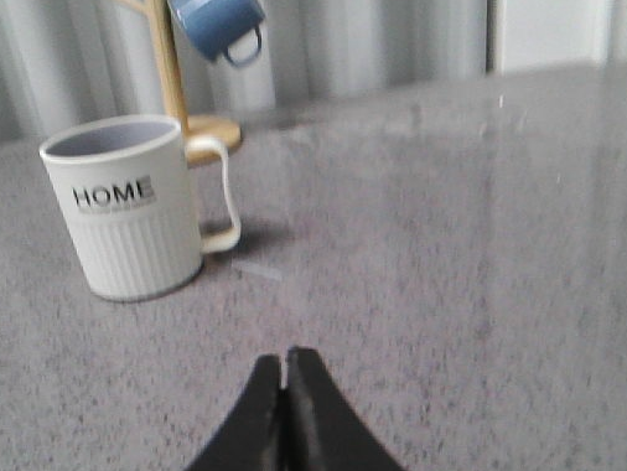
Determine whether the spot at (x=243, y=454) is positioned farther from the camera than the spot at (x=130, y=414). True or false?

False.

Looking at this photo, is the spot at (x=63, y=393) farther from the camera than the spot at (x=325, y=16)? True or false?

False.

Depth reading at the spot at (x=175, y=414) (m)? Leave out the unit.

0.281

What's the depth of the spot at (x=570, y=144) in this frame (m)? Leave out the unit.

0.532

